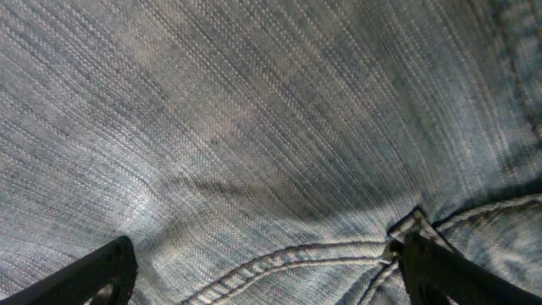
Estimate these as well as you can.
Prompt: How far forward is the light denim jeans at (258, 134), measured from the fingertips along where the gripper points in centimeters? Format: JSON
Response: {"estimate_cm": 2.0}

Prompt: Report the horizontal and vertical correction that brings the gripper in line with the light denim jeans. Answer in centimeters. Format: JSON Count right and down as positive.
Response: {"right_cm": -0.4, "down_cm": -3.5}

